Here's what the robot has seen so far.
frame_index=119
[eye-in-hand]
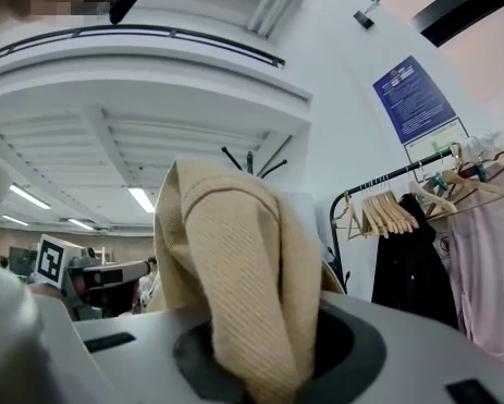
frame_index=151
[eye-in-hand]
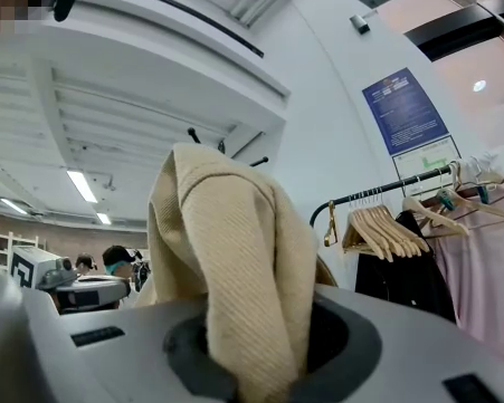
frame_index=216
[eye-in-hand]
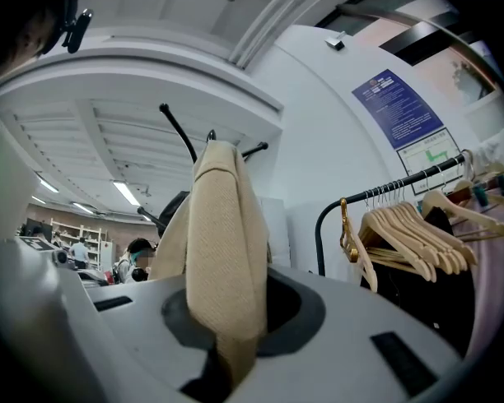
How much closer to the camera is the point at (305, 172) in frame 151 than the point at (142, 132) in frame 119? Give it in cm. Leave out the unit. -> 60.9
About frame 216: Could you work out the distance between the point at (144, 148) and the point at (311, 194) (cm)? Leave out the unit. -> 204.1
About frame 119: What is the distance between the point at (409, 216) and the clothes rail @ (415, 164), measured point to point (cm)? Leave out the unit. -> 24.4
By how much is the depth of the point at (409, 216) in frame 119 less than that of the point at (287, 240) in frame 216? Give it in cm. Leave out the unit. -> 38.5
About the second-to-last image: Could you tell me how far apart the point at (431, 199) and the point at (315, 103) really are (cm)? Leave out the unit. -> 99.5
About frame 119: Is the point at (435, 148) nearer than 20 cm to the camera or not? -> No
